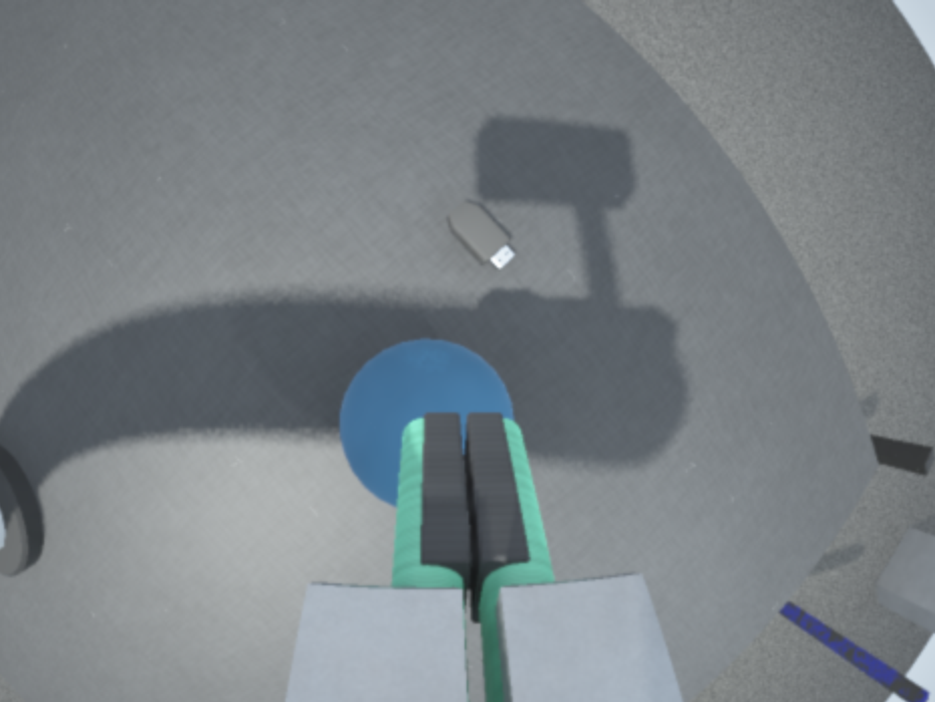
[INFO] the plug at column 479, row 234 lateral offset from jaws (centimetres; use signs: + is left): -1.4
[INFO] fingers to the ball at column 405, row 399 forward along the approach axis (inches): 1.4
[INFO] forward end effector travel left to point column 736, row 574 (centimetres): 4.0
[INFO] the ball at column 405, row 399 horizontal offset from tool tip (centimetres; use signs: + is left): 1.5
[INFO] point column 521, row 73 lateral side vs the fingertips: right
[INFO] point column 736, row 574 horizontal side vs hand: right
